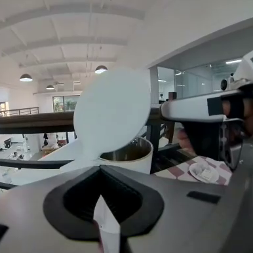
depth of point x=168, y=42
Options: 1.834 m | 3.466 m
1.834 m
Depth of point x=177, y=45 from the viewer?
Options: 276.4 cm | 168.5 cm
168.5 cm
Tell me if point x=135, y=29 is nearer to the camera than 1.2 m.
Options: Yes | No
No
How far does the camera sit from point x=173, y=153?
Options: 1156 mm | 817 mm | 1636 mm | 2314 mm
2314 mm
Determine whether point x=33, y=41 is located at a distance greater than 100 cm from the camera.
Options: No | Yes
Yes
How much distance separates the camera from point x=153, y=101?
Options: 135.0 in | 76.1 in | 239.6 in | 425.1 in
135.0 in
